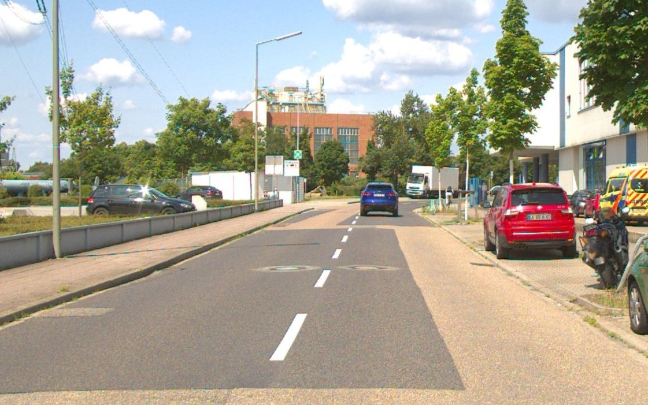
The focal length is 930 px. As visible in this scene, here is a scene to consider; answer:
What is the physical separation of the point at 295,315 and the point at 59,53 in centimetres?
1000

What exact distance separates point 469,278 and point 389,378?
9.56 metres

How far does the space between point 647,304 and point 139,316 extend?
6.05m

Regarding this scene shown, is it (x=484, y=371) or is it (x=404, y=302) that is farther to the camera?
(x=404, y=302)

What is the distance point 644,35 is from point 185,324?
261 inches

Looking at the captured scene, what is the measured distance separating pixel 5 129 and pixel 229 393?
58.1 feet

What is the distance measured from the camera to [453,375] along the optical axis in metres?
7.69

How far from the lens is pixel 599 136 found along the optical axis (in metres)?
51.1

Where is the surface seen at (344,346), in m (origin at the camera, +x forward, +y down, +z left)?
(9.16, 1.34, -0.20)

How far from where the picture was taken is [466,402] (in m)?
6.69

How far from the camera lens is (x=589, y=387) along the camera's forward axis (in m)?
7.33

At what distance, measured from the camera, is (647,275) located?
975 centimetres

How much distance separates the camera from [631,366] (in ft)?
27.3

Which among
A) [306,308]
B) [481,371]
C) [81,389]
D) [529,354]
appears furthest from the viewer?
[306,308]

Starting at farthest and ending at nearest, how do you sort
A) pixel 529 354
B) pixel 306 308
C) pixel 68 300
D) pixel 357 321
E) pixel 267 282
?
pixel 267 282 > pixel 68 300 > pixel 306 308 > pixel 357 321 > pixel 529 354

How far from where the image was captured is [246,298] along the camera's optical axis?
13290mm

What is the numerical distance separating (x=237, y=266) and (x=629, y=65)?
9893mm

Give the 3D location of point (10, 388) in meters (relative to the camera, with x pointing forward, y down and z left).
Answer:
(7.56, 1.38, 2.44)

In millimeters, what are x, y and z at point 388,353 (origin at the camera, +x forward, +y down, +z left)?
(8689, 1342, -599)

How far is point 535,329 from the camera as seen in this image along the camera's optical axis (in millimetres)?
10417

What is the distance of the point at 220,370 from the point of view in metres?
8.08

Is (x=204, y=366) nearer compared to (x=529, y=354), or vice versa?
(x=204, y=366)

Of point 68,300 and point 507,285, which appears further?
point 507,285
